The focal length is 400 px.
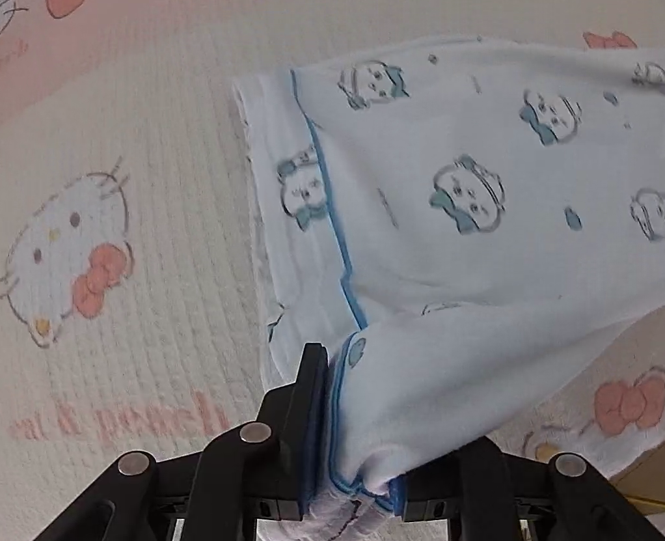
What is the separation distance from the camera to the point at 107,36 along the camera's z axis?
0.276 metres

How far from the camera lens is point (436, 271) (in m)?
0.187

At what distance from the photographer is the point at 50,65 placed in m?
0.275

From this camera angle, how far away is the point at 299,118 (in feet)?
0.741

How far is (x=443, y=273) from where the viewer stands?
18.7 centimetres

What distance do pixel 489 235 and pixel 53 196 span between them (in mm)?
286

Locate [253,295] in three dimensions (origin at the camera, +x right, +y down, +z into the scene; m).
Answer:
(-0.039, 0.013, 0.195)

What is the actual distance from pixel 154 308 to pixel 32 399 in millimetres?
108

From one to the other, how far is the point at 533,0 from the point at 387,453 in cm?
34.4

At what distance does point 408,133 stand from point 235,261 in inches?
4.63

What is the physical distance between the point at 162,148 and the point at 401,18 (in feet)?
0.630

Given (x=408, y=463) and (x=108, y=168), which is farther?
(x=108, y=168)

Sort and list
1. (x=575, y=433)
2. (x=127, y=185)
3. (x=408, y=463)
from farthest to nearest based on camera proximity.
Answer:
1. (x=127, y=185)
2. (x=575, y=433)
3. (x=408, y=463)

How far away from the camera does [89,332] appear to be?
7.92 inches

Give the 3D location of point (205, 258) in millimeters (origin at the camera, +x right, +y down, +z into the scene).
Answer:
(-67, -6, 206)

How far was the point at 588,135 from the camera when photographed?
0.209 meters

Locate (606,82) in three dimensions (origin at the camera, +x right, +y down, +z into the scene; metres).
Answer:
(0.203, -0.137, 0.223)

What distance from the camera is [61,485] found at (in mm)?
170

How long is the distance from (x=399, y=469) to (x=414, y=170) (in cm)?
16.0

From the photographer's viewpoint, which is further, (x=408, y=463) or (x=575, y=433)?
(x=575, y=433)

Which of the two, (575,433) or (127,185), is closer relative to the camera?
(575,433)

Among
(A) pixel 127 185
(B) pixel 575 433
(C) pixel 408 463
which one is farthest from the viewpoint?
(A) pixel 127 185

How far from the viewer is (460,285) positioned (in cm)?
18.4
